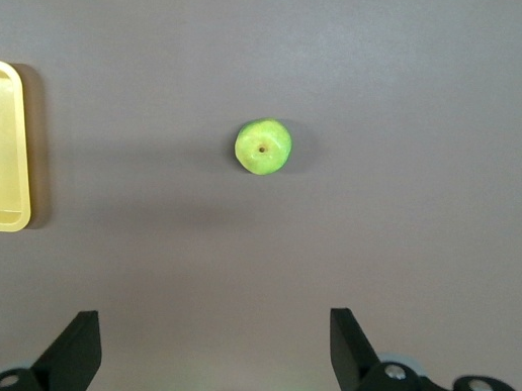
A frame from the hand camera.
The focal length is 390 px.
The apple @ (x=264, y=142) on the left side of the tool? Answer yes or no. No
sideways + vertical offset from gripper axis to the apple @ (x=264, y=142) It's 0.045m to the right and 0.060m up.
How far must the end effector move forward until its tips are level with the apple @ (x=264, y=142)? The apple @ (x=264, y=142) is 0.362m ahead.
